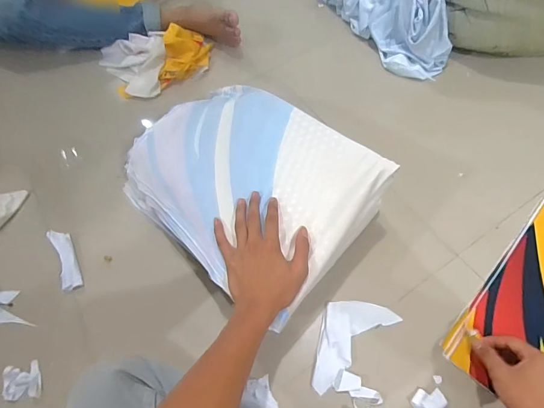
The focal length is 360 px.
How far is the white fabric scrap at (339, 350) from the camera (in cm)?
57.4
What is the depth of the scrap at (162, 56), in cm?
90.6
